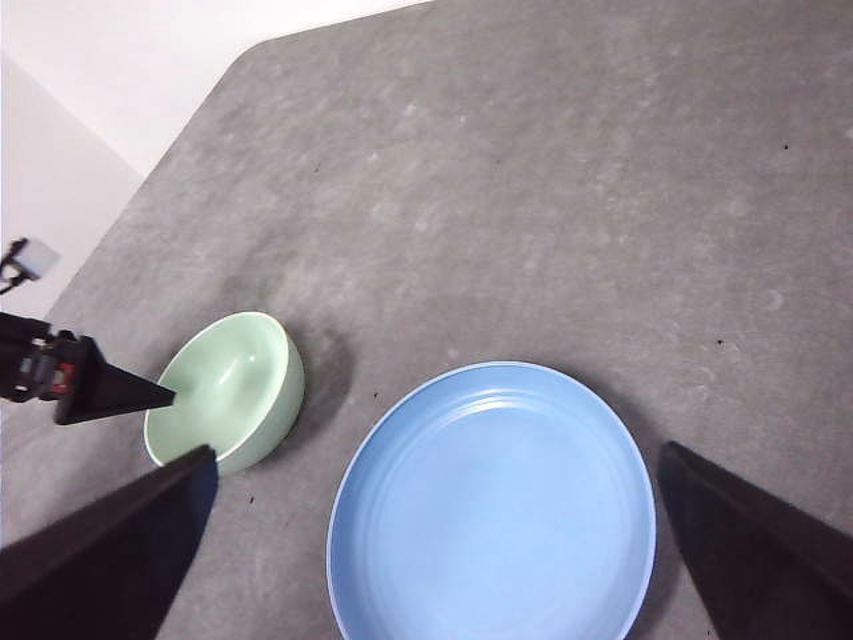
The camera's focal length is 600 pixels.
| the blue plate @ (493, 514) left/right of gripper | right |
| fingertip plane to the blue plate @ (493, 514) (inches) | 7 |
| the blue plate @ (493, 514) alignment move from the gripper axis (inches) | right by 1, down by 7 |
